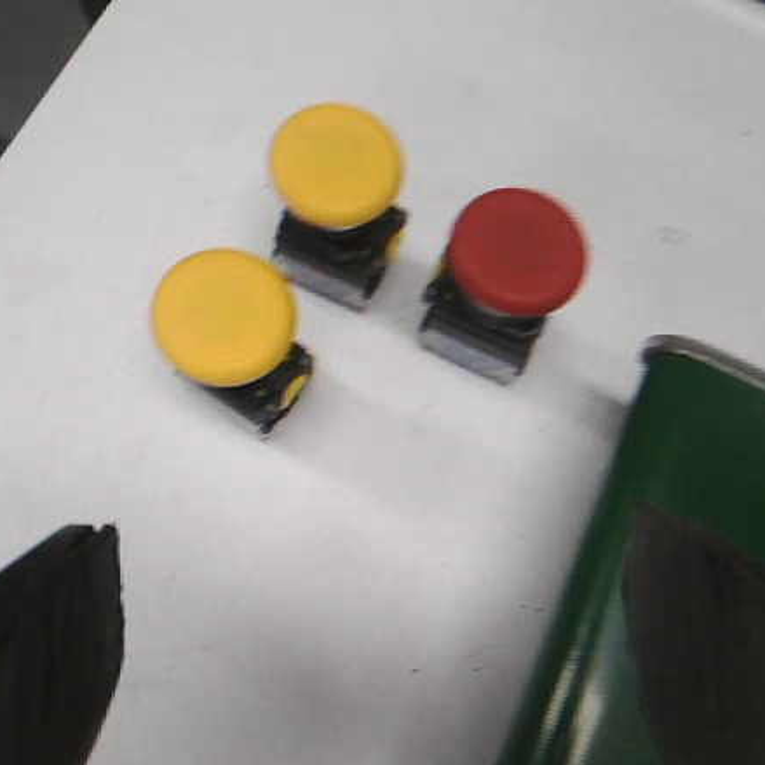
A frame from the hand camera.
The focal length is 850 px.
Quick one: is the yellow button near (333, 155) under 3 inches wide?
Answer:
Yes
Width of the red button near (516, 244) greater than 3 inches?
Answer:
No
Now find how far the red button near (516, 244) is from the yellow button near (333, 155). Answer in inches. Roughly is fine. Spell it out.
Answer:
Two inches
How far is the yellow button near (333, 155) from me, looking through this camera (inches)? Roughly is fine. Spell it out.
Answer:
Nine inches
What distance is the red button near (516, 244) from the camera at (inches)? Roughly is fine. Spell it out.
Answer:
Nine inches
